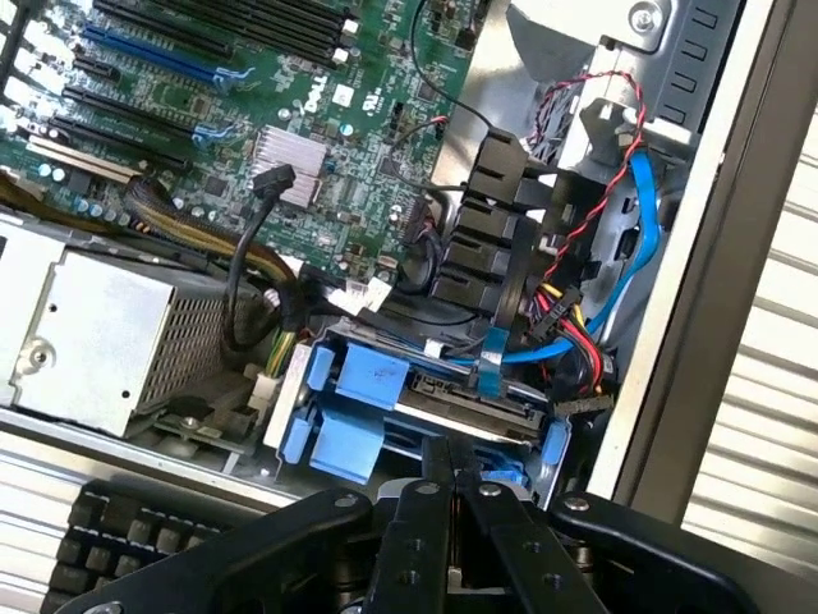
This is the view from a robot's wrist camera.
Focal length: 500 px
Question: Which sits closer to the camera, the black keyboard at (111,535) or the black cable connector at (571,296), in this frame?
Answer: The black cable connector.

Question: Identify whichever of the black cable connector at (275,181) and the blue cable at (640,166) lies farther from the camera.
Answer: The black cable connector.

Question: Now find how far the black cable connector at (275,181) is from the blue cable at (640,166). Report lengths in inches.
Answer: 7.5 inches.

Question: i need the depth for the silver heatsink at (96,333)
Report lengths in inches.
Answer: 7.6 inches.

